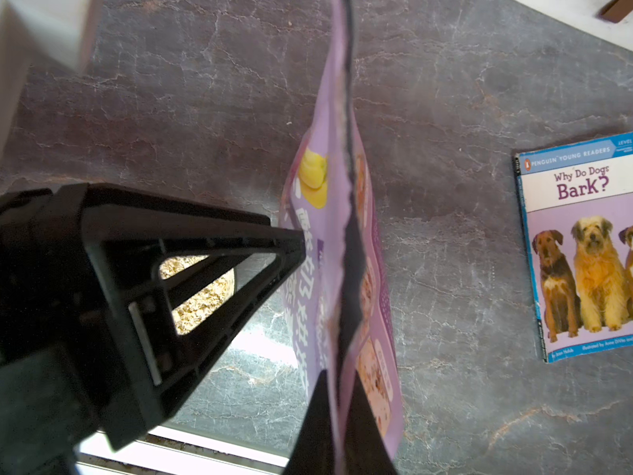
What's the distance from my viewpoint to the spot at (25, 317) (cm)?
About 7.1 cm.
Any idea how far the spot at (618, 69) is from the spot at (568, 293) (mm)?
roughly 266 mm
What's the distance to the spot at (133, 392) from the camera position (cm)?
Looks like 8.3 cm.
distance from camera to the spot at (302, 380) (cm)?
Its depth is about 26.9 cm.
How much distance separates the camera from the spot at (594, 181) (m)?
Estimated at 0.283 m.
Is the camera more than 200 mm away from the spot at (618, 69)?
yes
